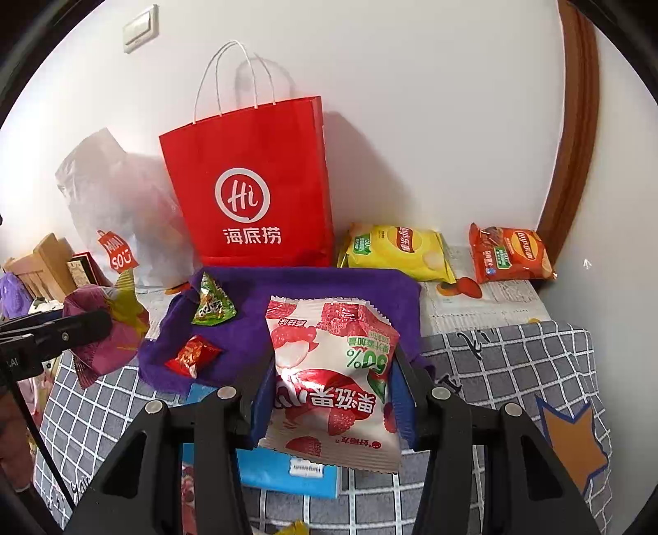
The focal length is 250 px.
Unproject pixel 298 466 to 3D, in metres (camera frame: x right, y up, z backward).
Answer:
(-0.028, -0.144, -0.158)

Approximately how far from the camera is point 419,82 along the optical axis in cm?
28.3

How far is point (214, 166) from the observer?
287mm

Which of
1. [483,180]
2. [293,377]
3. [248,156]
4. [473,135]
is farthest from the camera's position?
[483,180]

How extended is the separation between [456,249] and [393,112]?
28.7cm

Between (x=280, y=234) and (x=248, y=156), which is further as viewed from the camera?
(x=280, y=234)

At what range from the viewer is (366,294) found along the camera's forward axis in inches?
14.31

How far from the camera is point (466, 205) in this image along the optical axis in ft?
1.367

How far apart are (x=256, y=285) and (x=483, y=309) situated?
0.361 m

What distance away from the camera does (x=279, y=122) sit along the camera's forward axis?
9.63 inches

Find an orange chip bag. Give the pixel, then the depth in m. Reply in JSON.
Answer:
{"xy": [508, 253], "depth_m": 0.378}

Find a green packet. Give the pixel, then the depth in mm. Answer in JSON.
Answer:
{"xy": [212, 305], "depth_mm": 334}

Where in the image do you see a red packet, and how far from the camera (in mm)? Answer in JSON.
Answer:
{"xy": [193, 356], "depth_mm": 270}

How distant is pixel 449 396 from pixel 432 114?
1.326 ft

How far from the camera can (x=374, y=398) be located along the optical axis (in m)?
0.090

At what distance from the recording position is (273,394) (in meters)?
0.091

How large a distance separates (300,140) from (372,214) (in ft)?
0.724

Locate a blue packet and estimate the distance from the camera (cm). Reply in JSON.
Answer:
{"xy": [284, 473], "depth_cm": 15.4}

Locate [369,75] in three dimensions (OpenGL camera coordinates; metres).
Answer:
(0.053, 0.304, -0.284)

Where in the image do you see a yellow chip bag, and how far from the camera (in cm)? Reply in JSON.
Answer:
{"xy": [395, 249], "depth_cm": 39.4}

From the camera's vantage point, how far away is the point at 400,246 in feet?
1.301

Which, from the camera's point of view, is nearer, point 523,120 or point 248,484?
point 248,484
